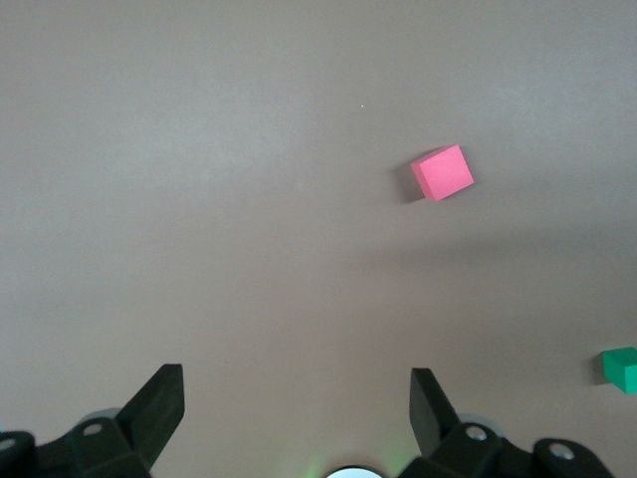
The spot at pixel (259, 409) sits 27.3 in from the camera.
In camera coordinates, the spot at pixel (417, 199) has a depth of 23.9 in.
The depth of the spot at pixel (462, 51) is 22.0 in.
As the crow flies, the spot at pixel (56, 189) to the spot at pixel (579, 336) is 35.5 in.
